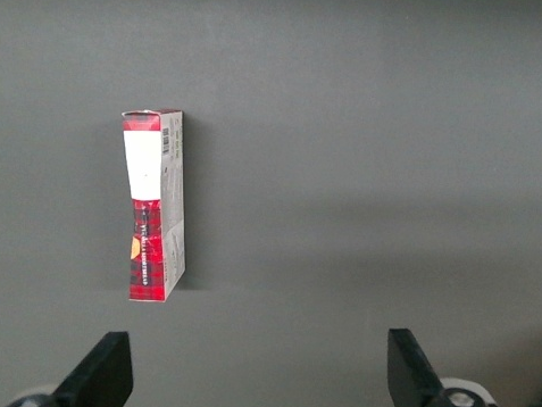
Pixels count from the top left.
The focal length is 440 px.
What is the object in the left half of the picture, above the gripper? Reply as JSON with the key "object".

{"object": "box"}

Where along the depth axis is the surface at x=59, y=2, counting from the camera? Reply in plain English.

Estimated at 0.505 metres.

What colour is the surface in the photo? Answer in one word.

Grey

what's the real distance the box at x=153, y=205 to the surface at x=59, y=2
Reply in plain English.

roughly 0.265 metres

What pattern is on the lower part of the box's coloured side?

Red and black plaid

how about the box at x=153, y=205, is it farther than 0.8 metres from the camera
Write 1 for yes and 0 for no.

0

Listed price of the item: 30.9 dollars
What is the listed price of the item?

30.9 dollars

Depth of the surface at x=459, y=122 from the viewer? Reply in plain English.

0.520 metres from the camera.

